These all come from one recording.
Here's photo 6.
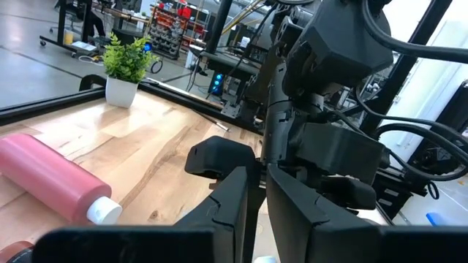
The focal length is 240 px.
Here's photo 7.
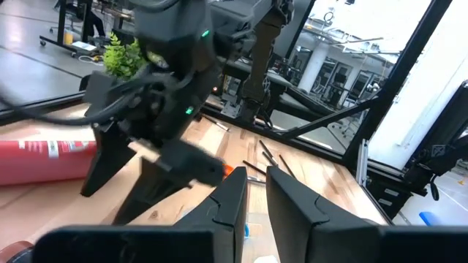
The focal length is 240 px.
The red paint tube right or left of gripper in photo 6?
Left.
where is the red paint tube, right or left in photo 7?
Left.
